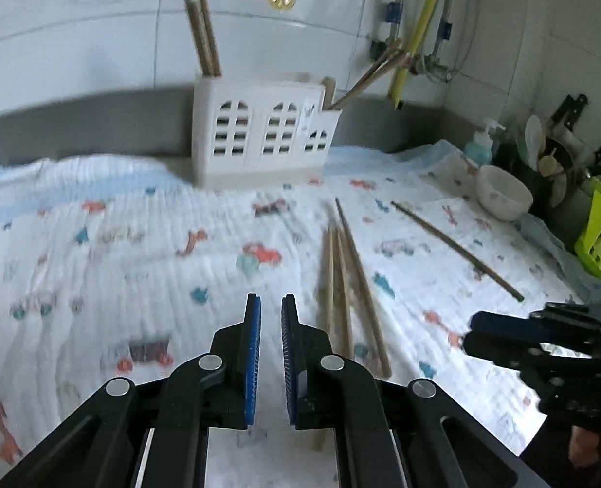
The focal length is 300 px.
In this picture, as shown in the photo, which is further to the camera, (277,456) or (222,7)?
(222,7)

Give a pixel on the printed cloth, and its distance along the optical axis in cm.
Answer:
[72, 253], 22.8 cm

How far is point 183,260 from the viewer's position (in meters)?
0.260

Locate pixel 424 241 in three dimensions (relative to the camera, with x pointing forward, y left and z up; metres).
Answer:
(0.364, -0.160, 0.002)

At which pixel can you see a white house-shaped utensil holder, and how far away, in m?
(262, 132), 0.334 m

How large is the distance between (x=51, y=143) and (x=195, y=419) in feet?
1.353

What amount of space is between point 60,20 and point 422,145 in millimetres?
699

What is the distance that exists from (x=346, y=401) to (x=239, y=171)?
33.0 cm

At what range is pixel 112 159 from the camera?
1.058ft

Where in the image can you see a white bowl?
(503, 192)

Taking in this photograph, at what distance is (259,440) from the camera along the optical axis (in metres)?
0.158

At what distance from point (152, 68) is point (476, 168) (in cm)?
58.9

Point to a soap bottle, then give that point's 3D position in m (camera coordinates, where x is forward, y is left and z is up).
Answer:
(479,146), at (0.520, -0.378, 0.193)

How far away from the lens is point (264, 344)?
21.5cm

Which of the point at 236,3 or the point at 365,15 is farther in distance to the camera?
the point at 365,15

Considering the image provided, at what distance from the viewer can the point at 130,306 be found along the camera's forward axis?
208 mm

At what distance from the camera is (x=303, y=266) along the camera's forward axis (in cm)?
28.7

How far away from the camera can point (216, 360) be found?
79 mm

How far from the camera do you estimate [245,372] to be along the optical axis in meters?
0.078

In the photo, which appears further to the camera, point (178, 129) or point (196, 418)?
point (178, 129)

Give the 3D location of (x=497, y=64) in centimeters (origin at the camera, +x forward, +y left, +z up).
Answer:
(47.4, -45.8, 38.6)
